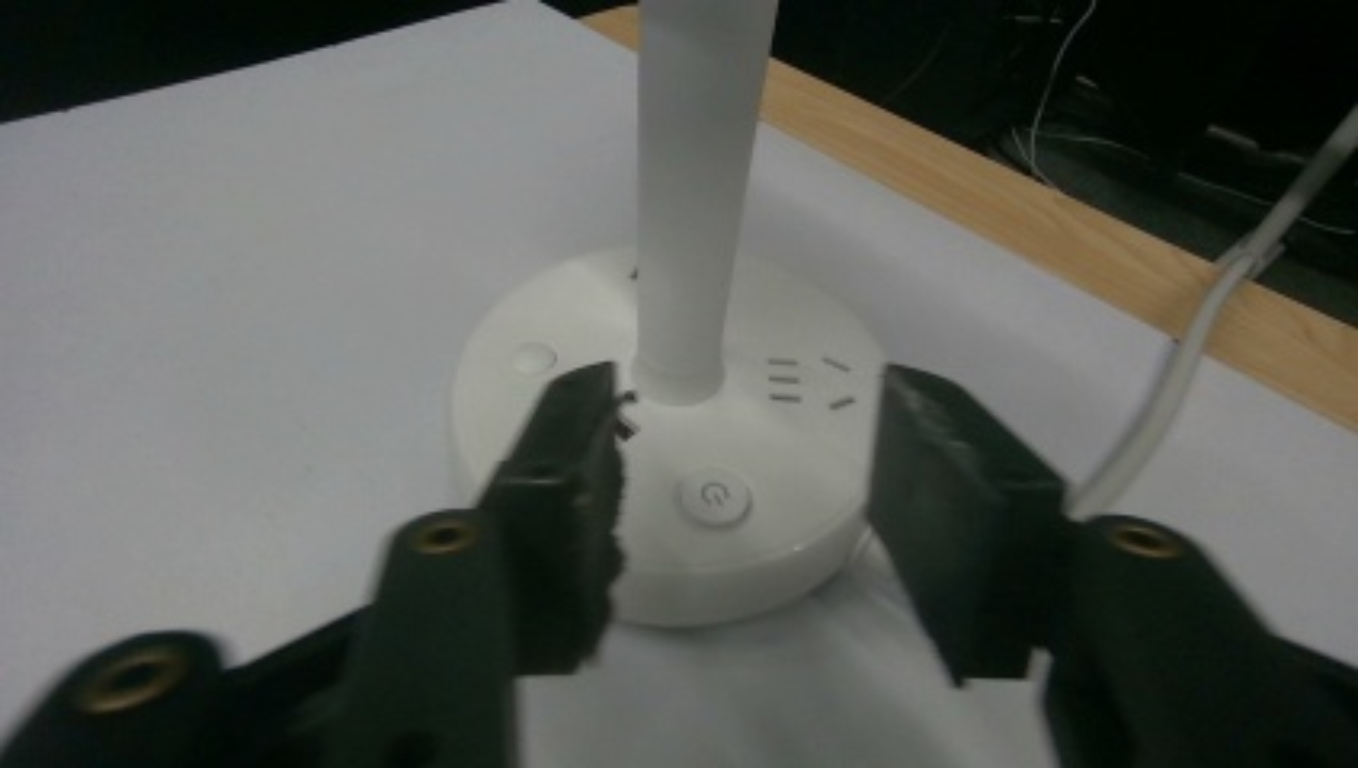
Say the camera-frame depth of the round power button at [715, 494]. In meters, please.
0.155 m.
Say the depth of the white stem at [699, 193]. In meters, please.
0.132 m.
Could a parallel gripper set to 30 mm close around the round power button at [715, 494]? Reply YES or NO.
YES
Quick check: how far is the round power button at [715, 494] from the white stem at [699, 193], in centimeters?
Just about 6.5 cm.
